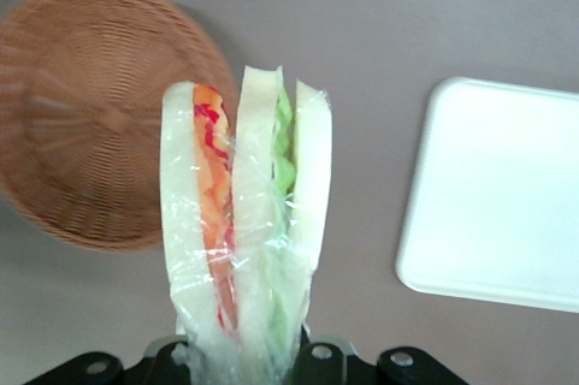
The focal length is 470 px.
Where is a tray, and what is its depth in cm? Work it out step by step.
Position in the image: (551, 200)
Opposite edges: (531, 306), (560, 92)
Size in pixels = sqrt((560 - 531)^2 + (306 - 92)^2) = 216 px
Real size: about 26.9 cm
Depth = focal length * real size / size in pixels = 470 * 26.9 / 216 = 58.5 cm
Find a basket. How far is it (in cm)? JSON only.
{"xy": [82, 110], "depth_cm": 53.8}
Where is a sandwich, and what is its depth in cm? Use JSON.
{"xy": [244, 230], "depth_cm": 13.2}
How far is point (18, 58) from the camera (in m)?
0.51
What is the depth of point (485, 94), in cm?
52.7
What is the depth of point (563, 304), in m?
0.59
